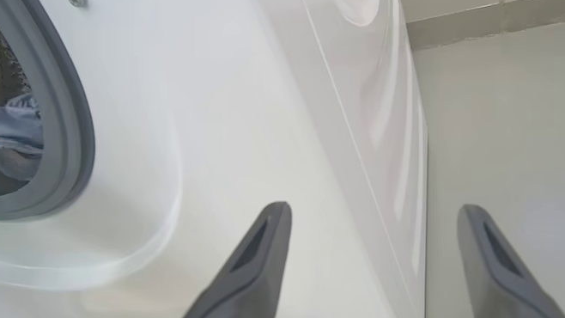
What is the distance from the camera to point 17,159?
336 mm

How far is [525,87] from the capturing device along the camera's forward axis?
1.983 feet

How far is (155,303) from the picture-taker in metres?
0.386

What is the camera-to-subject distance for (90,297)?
408 mm

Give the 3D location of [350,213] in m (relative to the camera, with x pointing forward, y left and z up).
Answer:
(0.244, -0.040, -0.032)

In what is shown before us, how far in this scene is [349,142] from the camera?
0.252 metres

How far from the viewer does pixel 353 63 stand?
28.1 centimetres

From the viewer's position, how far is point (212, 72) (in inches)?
7.75

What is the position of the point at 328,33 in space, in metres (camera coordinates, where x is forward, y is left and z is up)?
(0.238, -0.027, 0.071)

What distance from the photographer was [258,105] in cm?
20.3

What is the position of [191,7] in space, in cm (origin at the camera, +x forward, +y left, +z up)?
(17.7, 3.5, 6.1)

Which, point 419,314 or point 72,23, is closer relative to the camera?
point 72,23

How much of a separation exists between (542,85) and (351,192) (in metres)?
0.515

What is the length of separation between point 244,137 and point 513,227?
15.32 inches

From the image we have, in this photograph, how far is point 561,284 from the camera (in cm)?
38.9

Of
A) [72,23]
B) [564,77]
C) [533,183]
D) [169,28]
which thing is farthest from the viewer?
[564,77]

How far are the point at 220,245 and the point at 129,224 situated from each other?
8.1cm

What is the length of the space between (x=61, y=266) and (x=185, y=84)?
279mm

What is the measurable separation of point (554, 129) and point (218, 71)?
0.524m

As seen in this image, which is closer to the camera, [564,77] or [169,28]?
[169,28]

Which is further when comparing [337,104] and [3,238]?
[3,238]

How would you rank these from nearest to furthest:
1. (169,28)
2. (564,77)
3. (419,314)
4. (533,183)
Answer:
1. (169,28)
2. (419,314)
3. (533,183)
4. (564,77)

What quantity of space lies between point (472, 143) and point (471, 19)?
0.290m
